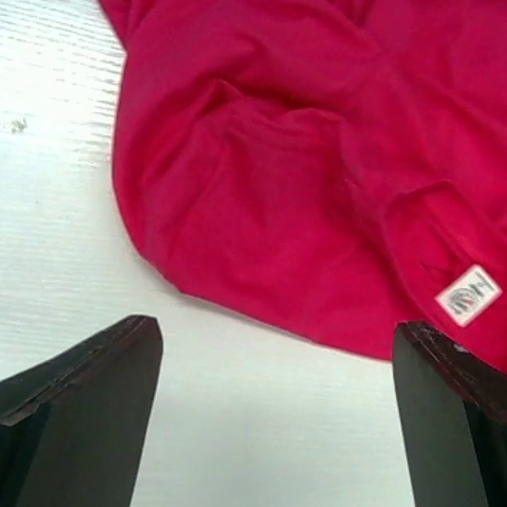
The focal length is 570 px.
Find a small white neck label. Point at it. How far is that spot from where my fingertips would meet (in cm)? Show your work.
Where the fingertips would meet: at (274, 329), depth ≈ 14.9 cm
Small white neck label: at (468, 295), depth ≈ 34.1 cm
Forward = object depth − fingertip depth = 34.1 − 14.9 = 19.2 cm
Right of the fingertips ≈ 11.1 cm
Down from the fingertips ≈ 0.2 cm
Distance = √(forward² + right² + down²) = √(19.2² + 11.1² + 0.2²) = 22.2 cm
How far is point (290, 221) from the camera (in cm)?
30.8
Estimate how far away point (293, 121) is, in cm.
28.9
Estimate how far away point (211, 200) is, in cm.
28.9
